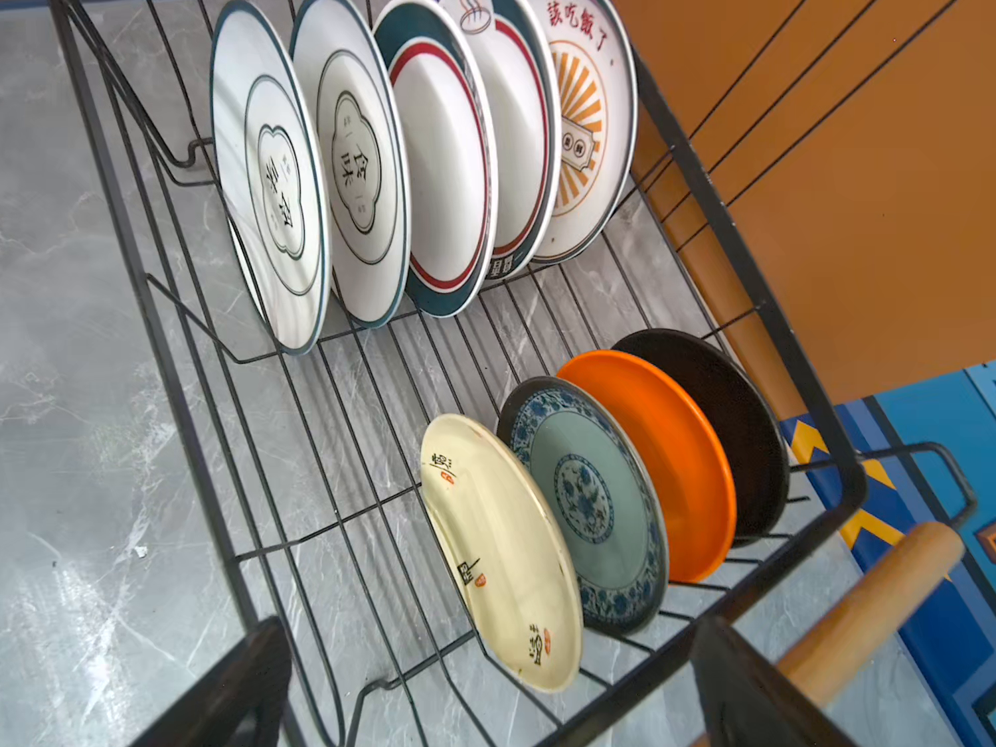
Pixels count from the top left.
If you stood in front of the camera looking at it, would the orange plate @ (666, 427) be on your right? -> no
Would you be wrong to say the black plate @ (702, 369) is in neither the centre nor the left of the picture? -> no
